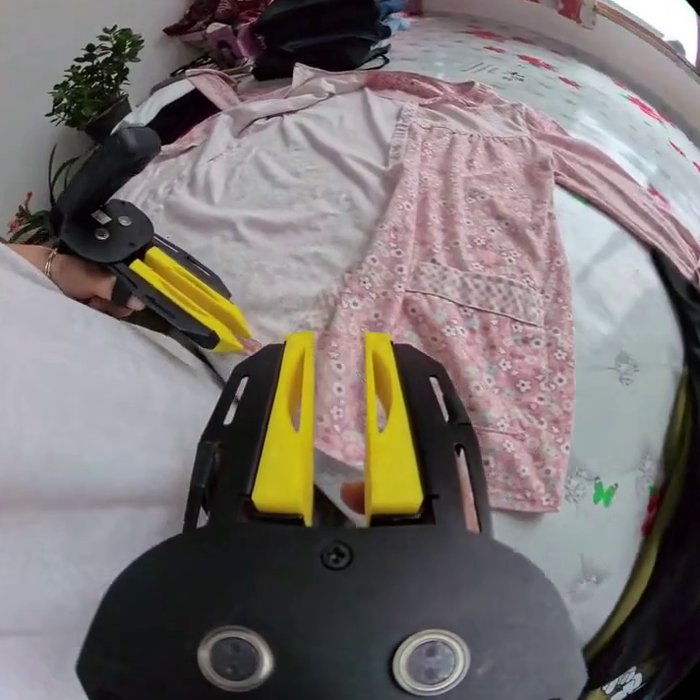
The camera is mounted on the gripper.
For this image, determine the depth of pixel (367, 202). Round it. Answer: approx. 0.34m
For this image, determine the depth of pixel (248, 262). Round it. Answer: approx. 0.33m
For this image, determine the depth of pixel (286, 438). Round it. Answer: approx. 0.07m
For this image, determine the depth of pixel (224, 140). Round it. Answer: approx. 0.46m
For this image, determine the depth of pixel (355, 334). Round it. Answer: approx. 0.26m
